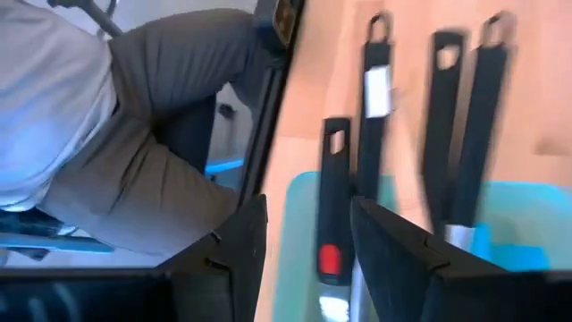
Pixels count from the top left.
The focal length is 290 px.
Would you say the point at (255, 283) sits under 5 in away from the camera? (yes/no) Yes
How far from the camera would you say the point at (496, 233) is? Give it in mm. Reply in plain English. Looking through the camera, the point at (496, 233) is about 235 mm away.
